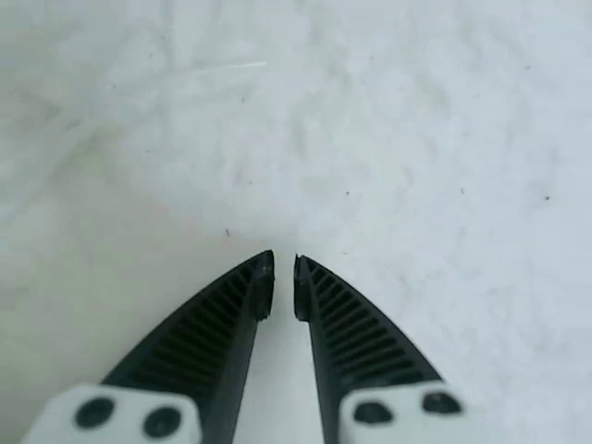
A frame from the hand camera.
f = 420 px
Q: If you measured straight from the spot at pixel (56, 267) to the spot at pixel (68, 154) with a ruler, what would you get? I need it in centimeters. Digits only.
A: 3.7
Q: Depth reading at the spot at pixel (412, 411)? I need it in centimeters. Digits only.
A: 7.4
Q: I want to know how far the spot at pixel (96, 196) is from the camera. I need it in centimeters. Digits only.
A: 13.7
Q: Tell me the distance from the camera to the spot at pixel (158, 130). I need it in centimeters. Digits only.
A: 13.8
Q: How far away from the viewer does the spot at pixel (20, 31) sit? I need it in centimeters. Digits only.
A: 13.6
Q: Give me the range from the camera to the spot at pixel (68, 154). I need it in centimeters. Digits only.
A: 13.7
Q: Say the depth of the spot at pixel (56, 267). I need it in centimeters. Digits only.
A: 13.6
